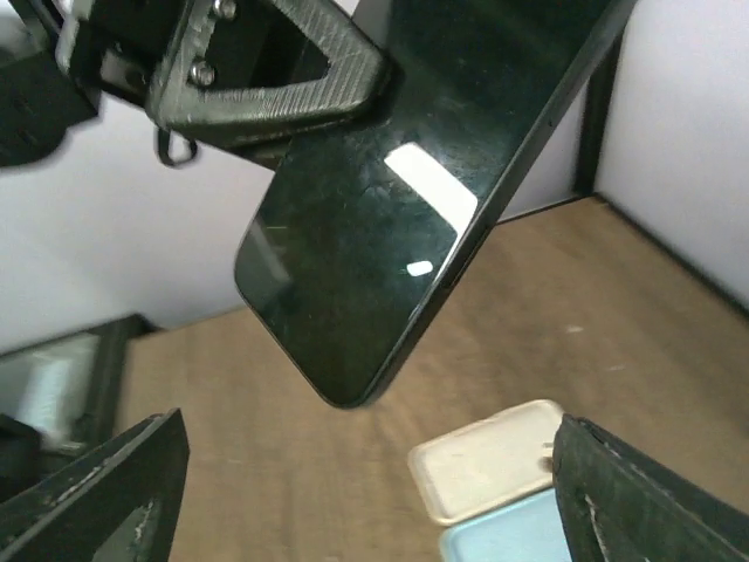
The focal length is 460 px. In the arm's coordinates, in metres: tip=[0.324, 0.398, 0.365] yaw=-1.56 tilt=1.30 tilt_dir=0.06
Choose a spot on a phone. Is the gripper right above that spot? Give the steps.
Phone: pixel (380, 205)
Where the gripper would land: below the picture
Error right in the picture ≈ 0.005 m
Error up in the picture ≈ 0.047 m
Picture right, in the arm's axes = (cos(yaw), sin(yaw)) = (cos(-1.56), sin(-1.56)) = (0.011, -1.000)
Picture up, in the arm's axes = (-sin(yaw), cos(yaw)) = (1.000, 0.011)
Move = error right × picture right + error up × picture up = 0.005 × (0.011, -1.000) + 0.047 × (1.000, 0.011) = (0.047, -0.004) m
New position = tip + move = (0.324, 0.398) + (0.047, -0.004) = (0.371, 0.394) m
Distance to move = √(0.047² + (-0.004)²) = 0.047 m
Lined up (within 0.02 m)? 0.047 ≥ 0.02, so no
